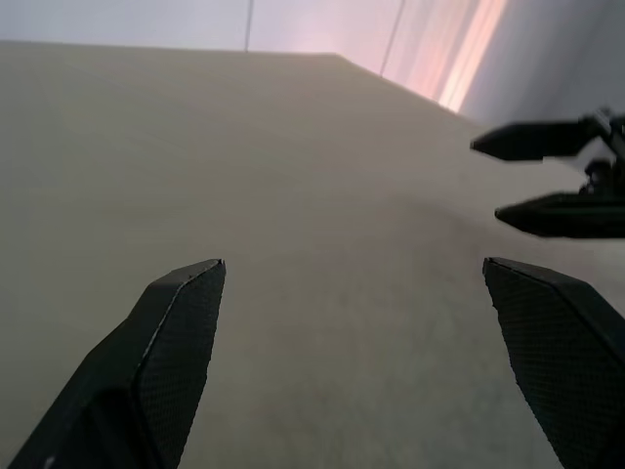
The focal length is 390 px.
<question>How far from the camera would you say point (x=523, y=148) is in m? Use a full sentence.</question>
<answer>Looking through the camera, point (x=523, y=148) is about 0.262 m away.</answer>
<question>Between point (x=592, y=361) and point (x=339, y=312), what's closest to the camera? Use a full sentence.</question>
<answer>Comparing point (x=592, y=361) with point (x=339, y=312), the nearer to the camera is point (x=592, y=361).</answer>
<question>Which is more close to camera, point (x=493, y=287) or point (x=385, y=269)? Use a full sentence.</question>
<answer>For point (x=493, y=287) versus point (x=385, y=269), closer to the camera is point (x=493, y=287).</answer>
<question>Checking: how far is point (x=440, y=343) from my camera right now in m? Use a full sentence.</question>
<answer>Point (x=440, y=343) is at a depth of 0.214 m.</answer>
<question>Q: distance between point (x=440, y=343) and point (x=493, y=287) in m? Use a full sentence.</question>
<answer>The vector from point (x=440, y=343) to point (x=493, y=287) has a length of 0.126 m.</answer>
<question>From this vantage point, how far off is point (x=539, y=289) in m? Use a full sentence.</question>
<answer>Point (x=539, y=289) sits 0.079 m from the camera.</answer>
